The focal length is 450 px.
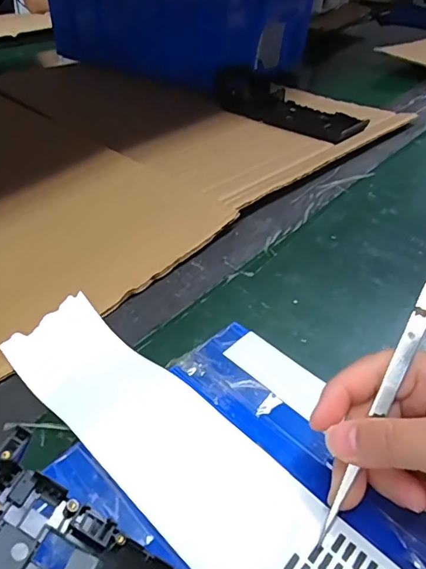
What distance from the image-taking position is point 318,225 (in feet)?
1.40

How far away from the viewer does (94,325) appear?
12.20 inches

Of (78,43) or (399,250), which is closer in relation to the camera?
(399,250)

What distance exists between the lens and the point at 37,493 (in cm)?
15.4

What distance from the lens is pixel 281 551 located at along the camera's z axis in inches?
8.22

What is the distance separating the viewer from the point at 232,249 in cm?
38.8

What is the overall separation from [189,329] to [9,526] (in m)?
0.19

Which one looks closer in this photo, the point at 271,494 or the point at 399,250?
the point at 271,494

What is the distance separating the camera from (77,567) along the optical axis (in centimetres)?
14.5

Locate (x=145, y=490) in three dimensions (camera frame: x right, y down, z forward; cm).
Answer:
(-3.3, 10.0, 22.3)

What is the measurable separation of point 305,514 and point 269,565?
2.9cm

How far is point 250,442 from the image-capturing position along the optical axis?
245 millimetres

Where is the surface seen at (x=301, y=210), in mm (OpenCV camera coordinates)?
(88, -75, 447)

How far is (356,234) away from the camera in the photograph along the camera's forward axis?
419mm

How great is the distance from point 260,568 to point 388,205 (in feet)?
1.21

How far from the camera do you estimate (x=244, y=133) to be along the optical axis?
1.935 ft

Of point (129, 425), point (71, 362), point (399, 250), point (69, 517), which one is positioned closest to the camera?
point (69, 517)

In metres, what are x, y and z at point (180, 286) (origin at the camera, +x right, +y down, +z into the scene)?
(-0.026, 0.001, 0.351)

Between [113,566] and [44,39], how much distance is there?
3.693ft

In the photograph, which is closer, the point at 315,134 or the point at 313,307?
the point at 313,307

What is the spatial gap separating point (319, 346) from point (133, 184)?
250 mm

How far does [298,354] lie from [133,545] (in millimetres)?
177

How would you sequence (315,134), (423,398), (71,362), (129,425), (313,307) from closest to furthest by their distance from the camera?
(423,398) → (129,425) → (71,362) → (313,307) → (315,134)
